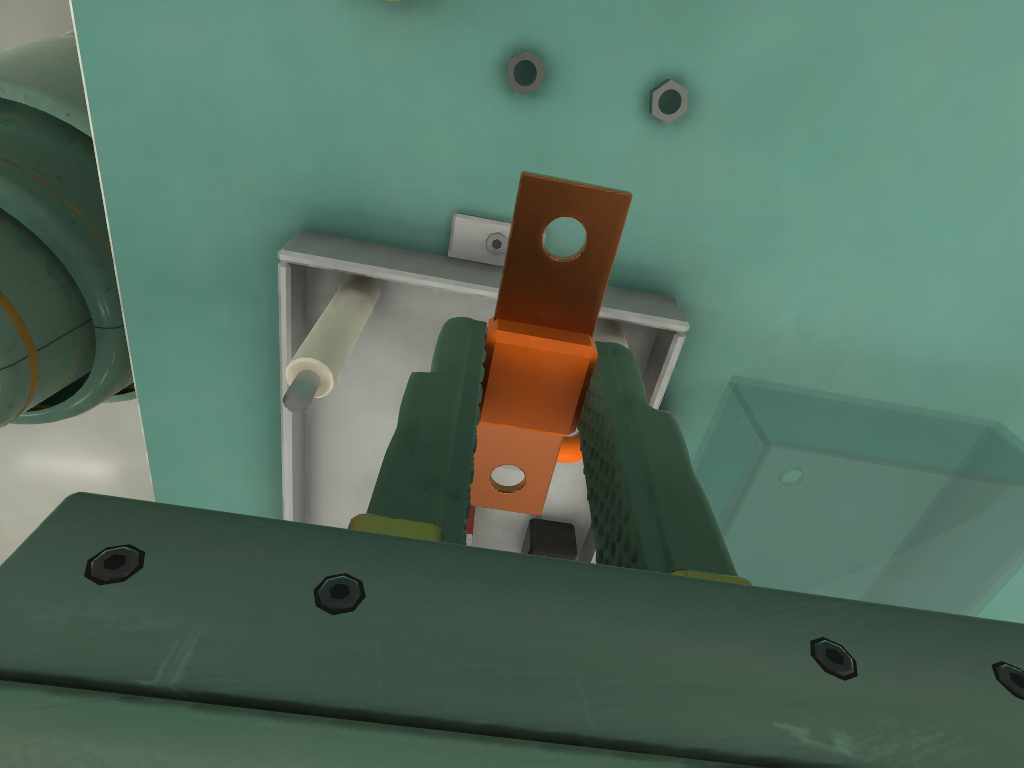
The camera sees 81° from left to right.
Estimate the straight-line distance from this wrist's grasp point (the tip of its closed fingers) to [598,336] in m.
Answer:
0.109

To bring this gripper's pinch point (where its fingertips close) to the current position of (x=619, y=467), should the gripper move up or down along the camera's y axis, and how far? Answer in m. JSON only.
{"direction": "down", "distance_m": 0.020}

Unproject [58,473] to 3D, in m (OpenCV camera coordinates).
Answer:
(-1.041, 0.206, 1.380)

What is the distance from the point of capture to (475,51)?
22.3 cm

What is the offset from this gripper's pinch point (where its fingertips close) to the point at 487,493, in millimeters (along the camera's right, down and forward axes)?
(-12, 36, 17)

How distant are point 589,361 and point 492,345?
0.074 ft

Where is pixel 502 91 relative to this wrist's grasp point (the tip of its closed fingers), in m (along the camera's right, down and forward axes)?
(-0.009, -0.107, 0.078)

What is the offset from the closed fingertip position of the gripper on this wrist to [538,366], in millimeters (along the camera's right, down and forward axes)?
(1, 1, -14)

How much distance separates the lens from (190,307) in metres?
0.280

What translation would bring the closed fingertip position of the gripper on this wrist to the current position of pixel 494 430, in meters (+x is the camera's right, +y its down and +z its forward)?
(-0.010, 0.017, 0.005)

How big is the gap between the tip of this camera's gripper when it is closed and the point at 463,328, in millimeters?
23

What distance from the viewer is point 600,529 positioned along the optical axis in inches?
4.38

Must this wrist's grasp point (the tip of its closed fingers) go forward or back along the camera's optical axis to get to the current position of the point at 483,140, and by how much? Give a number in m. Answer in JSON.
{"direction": "forward", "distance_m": 0.087}

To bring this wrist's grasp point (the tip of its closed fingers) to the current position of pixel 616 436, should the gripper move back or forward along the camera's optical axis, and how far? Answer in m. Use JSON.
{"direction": "back", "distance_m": 0.039}

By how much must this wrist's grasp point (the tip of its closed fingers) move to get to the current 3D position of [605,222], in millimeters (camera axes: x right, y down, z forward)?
(15, -30, -23)

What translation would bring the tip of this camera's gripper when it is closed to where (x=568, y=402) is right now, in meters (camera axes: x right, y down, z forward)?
(0.008, 0.009, -0.009)

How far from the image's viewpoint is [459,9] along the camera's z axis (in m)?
0.217

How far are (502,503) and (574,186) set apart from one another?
8.9 centimetres

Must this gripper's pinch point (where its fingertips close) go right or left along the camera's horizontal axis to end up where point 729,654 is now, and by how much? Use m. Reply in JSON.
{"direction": "right", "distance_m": 0.016}

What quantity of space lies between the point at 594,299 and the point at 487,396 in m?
0.034
